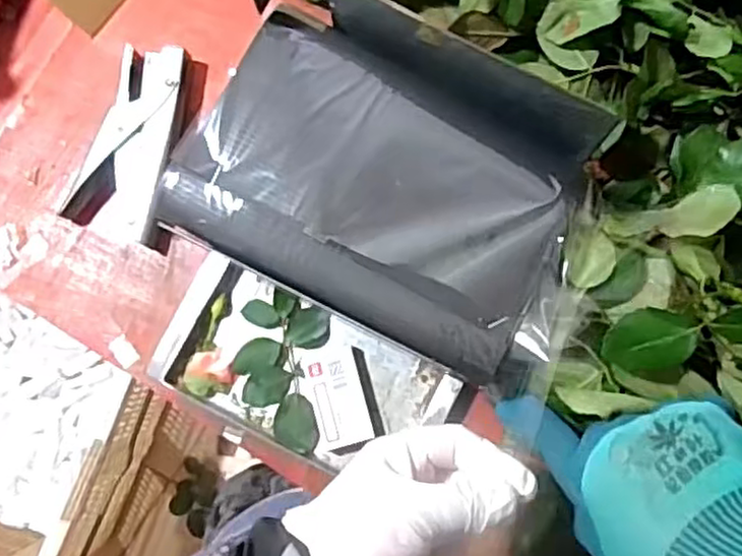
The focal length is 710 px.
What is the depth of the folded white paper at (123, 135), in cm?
55.2
